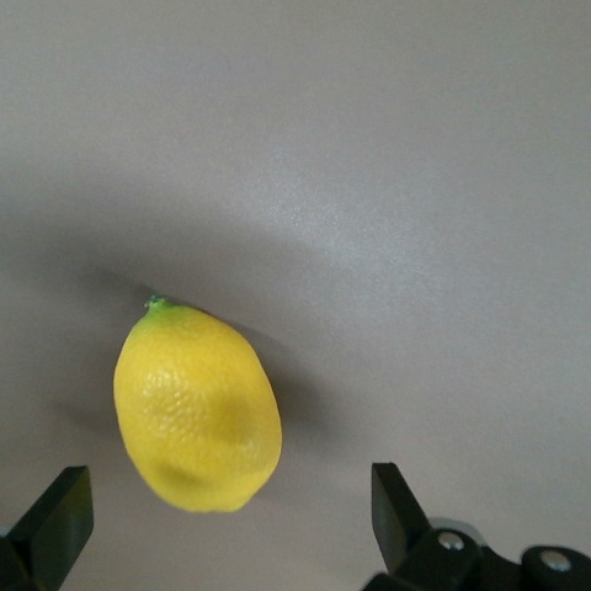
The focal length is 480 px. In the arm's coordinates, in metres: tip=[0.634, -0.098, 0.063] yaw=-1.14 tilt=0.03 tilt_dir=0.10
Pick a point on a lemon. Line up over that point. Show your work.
Lemon: at (196, 406)
Going straight down, the gripper lands at: (234, 453)
Gap right in the image ≈ -0.014 m
Gap up in the image ≈ 0.017 m
Image right, in the arm's axes = (cos(yaw), sin(yaw)) = (cos(-1.14), sin(-1.14)) = (0.418, -0.909)
Image up, in the arm's axes = (-sin(yaw), cos(yaw)) = (0.909, 0.418)
Move = gap right · image right + gap up · image up = -0.014 · (0.418, -0.909) + 0.017 · (0.909, 0.418) = (0.010, 0.020) m
Goal = tip + move = (0.634, -0.098) + (0.010, 0.020) = (0.644, -0.078) m
Distance to move = √(0.010² + 0.020²) = 0.022 m
Lined up before the move (within 0.02 m)? 0.022 ≥ 0.02, so no
